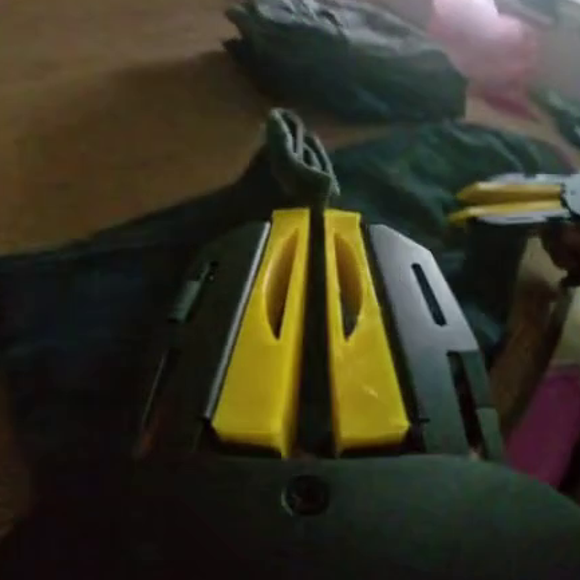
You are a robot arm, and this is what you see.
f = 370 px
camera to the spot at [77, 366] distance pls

approximately 0.242m

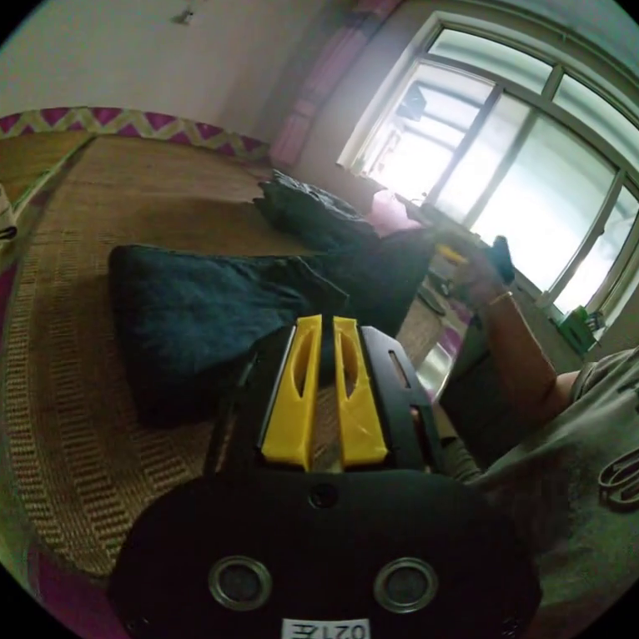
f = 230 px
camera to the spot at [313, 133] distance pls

approximately 1.528m

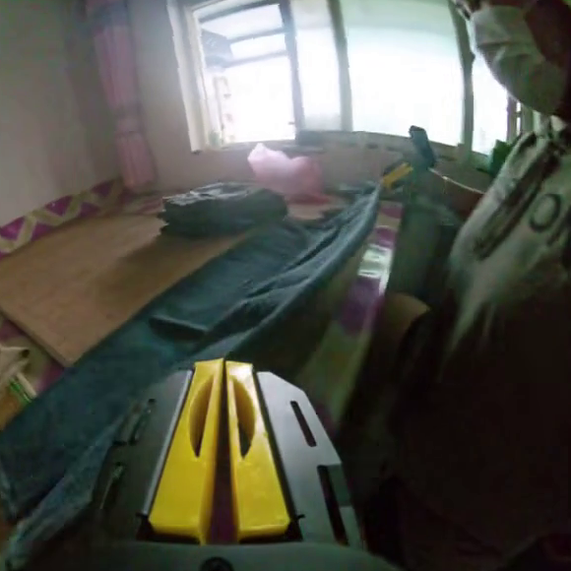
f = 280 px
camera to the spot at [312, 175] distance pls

approximately 1.356m

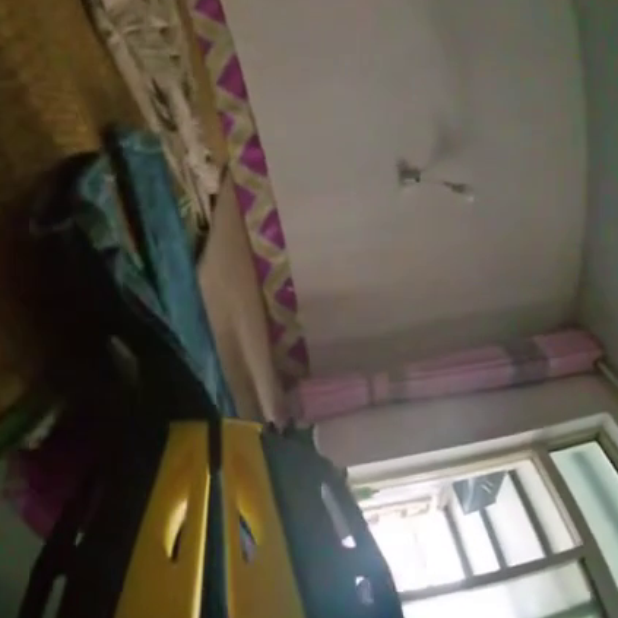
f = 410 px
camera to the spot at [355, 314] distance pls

approximately 2.485m

